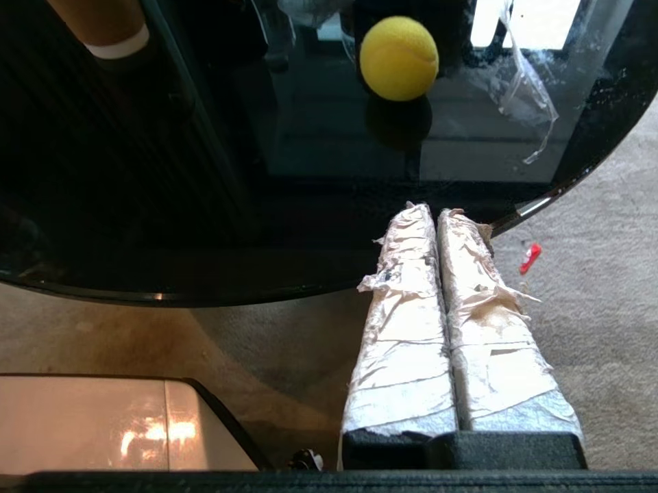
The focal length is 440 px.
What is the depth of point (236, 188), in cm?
34.3
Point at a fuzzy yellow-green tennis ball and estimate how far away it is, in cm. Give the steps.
Position in the image: (399, 50)
Edge pixels: (360, 58), (438, 58)
Span in the image = 438 - 360 = 78 px
True span: about 6.3 cm
Distance = focal length * true span / span in the image = 440 * 6.3 / 78 = 35.5 cm
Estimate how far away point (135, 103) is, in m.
0.39
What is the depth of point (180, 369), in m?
0.70
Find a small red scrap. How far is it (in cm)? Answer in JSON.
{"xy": [533, 252], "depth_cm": 80.5}
